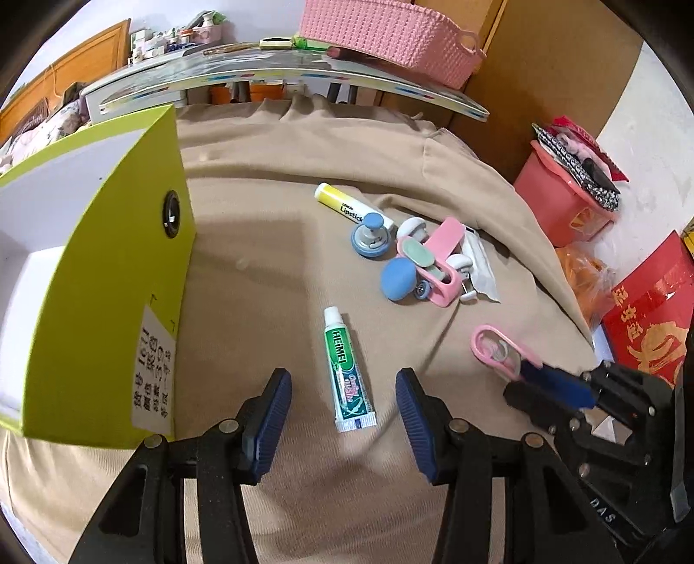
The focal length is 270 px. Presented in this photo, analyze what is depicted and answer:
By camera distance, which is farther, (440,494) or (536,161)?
(536,161)

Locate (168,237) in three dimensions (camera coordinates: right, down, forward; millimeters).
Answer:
(-88, -34, 109)

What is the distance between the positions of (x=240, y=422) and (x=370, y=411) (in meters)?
0.064

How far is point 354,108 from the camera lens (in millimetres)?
323

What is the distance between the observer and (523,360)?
136 millimetres

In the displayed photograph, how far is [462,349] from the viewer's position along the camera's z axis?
0.506 feet

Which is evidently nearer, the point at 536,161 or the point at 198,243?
the point at 198,243

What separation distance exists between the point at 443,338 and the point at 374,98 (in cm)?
92.9

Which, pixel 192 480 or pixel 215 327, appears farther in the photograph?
pixel 215 327

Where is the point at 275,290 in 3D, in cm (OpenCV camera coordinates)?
(-4.0, -0.8, 15.1)

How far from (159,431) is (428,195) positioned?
0.238m

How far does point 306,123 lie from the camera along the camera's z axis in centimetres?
26.8

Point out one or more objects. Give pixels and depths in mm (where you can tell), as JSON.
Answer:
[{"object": "blue stamp", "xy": [368, 238], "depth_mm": 164}, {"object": "red bin", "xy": [564, 199]}, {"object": "yellow lipstick tube", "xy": [343, 203], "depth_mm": 185}, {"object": "open lime-green box", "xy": [107, 283]}, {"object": "pink looped clip", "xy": [496, 349], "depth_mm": 159}, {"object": "pink basket", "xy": [389, 34]}]

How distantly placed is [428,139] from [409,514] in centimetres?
33.9

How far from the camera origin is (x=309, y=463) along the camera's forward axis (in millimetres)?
107

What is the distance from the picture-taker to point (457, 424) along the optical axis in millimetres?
75

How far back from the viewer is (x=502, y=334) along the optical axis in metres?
0.162

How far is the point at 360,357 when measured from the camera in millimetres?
140
